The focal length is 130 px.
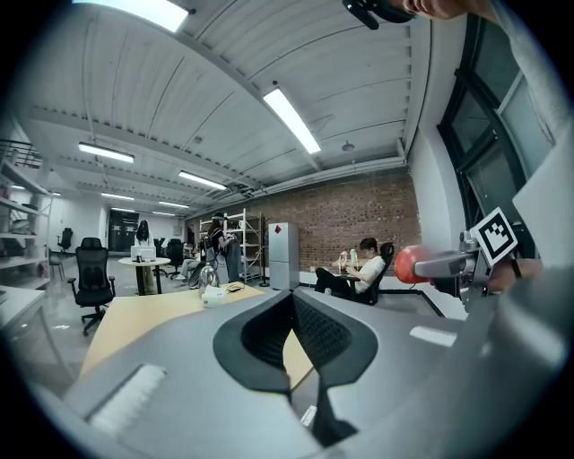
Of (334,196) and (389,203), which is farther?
(334,196)

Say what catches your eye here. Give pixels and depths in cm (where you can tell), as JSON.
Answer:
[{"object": "table", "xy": [143, 316]}, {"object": "apple", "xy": [408, 265], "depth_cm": 18.9}]

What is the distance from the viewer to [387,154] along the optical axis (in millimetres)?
2316

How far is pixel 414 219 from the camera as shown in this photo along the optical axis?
204.7 centimetres

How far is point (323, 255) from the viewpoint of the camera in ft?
9.772

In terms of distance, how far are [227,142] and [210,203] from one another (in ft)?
11.715

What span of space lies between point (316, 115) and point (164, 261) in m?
3.455

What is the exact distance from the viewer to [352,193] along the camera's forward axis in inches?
106.06

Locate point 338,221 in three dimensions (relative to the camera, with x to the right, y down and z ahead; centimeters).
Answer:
(105.7, -11.1, 283.9)

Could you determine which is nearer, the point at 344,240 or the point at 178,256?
the point at 344,240

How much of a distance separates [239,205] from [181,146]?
272.6 centimetres

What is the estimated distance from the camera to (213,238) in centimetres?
204.7

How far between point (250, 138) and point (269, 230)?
74.40 inches

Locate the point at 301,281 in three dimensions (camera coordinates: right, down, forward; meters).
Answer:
(0.293, 1.318, 3.159)

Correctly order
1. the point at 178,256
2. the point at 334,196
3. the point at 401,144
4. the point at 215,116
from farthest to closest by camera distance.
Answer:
the point at 178,256 > the point at 334,196 > the point at 401,144 > the point at 215,116

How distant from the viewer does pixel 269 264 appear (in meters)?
2.945

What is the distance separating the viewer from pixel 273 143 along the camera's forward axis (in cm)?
220.6

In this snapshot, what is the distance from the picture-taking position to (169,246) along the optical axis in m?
3.228
